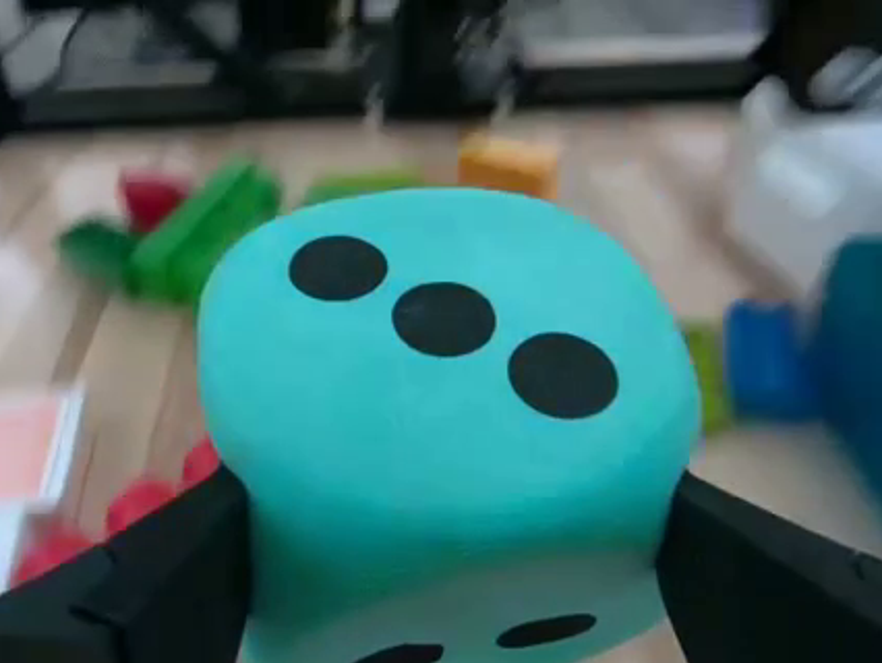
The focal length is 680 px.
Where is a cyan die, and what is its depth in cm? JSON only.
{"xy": [448, 373], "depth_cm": 9.5}
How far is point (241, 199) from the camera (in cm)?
40.8
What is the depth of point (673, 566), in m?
0.094
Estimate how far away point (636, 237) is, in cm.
41.8
